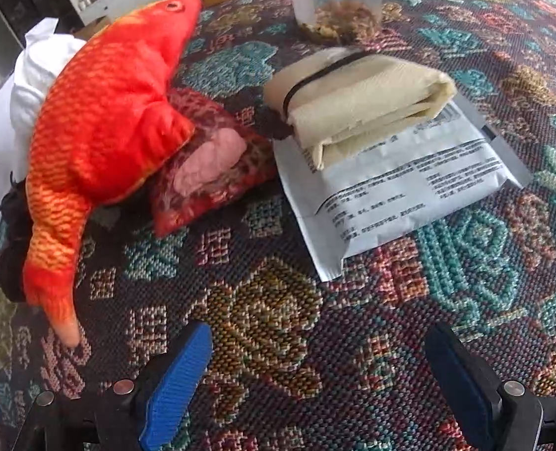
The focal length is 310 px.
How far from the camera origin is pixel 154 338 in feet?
0.486

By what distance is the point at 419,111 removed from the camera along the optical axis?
11.6 centimetres

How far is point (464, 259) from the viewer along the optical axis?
12.8cm

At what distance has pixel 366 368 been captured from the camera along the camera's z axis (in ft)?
0.383

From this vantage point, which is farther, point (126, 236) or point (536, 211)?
point (126, 236)

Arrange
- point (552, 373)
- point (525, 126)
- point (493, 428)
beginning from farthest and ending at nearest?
1. point (525, 126)
2. point (552, 373)
3. point (493, 428)

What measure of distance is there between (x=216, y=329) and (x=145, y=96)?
0.422ft

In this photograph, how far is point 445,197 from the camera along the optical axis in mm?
126

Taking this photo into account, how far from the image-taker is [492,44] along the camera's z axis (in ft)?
0.667

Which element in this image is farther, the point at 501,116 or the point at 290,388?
the point at 501,116

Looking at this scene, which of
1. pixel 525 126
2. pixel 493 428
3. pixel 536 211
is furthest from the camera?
pixel 525 126

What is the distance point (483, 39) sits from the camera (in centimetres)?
21.0

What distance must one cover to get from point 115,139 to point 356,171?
12.4 centimetres

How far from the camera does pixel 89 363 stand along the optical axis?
0.493ft

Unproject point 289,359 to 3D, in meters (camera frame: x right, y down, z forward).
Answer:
(0.004, 0.060, 0.127)

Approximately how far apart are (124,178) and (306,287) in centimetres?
10.9

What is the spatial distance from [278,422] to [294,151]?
0.134m

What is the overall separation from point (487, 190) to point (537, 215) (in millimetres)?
42

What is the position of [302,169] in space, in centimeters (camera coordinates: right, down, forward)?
(1.2, -2.8, 15.2)

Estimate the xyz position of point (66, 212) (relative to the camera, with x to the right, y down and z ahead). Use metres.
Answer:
(-0.120, -0.009, 0.143)

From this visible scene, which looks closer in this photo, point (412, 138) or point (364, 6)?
point (412, 138)

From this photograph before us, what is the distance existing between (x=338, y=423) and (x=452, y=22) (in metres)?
0.367

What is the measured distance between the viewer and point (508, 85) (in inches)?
6.90
